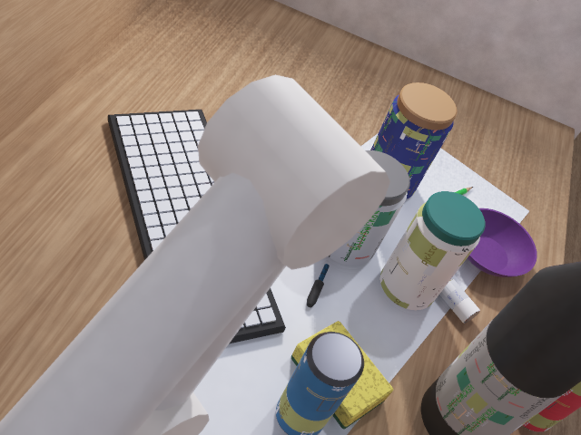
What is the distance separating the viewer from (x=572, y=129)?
1.11 metres

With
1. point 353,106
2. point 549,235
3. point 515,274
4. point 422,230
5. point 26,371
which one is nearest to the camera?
point 26,371

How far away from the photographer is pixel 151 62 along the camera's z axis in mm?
956

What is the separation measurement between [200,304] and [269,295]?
1.331 feet

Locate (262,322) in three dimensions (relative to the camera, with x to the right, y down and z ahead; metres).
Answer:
(-0.030, 0.115, 0.697)

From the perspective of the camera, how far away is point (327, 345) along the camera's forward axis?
561mm

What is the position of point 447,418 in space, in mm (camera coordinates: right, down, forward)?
(159, 204, 645)

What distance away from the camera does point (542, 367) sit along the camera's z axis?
1.724 feet

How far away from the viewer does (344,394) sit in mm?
564

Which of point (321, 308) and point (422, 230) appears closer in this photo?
point (422, 230)

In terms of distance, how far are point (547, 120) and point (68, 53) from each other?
2.599 feet

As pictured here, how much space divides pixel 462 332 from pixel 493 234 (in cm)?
17.5

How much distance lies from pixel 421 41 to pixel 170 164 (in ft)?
1.75

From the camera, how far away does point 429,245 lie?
68.5 cm

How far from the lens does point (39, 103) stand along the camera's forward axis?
844 millimetres

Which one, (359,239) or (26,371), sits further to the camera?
(359,239)

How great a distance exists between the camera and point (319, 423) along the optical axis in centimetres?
60.9
